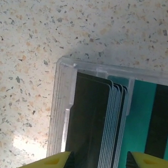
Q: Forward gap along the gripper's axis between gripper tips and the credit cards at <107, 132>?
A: 18 millimetres
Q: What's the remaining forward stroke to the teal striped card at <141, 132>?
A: 28 millimetres
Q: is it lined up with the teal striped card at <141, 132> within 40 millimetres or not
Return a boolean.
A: True
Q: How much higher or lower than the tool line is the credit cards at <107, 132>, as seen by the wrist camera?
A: Up by 3 millimetres
